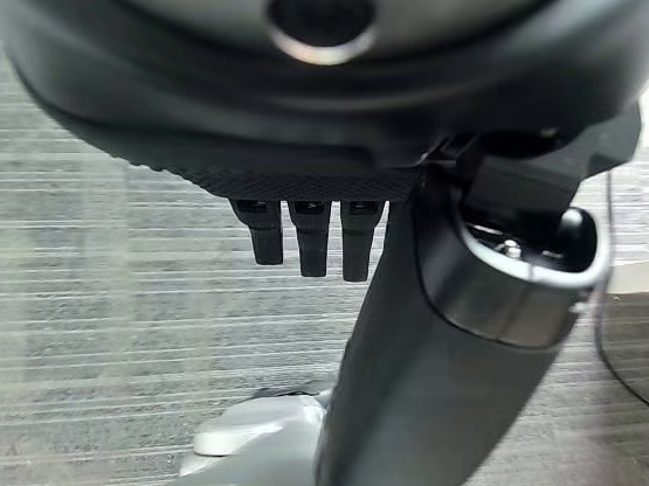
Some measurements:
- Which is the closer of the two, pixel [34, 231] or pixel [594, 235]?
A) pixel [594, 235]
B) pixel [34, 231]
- A) pixel [594, 235]
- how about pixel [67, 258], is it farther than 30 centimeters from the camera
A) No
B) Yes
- B) Yes
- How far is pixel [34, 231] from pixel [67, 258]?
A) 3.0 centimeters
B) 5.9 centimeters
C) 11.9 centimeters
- B) 5.9 centimeters
